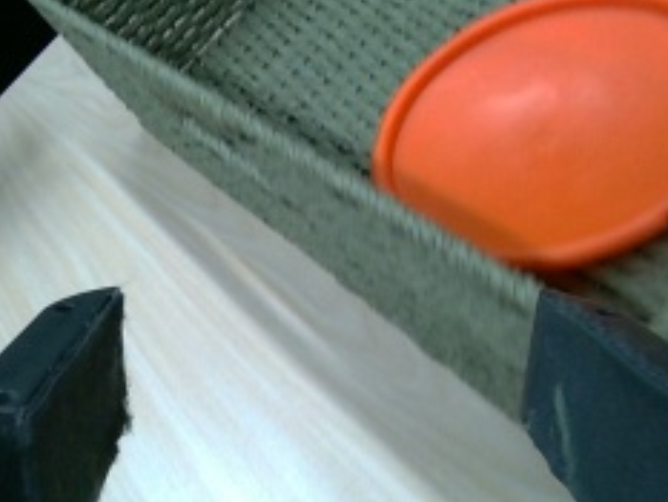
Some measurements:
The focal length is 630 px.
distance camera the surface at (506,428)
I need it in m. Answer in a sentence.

I'd say 0.237 meters.

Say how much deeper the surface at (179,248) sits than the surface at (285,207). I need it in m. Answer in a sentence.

Depth difference is 0.106 meters.

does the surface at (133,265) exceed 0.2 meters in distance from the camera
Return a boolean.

True

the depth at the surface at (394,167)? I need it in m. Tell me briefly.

0.300 meters, roughly.

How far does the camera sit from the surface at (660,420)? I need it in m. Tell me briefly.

Depth: 0.074 meters.

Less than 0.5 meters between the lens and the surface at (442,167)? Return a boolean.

True

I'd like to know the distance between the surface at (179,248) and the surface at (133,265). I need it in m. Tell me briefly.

Approximately 0.035 meters.

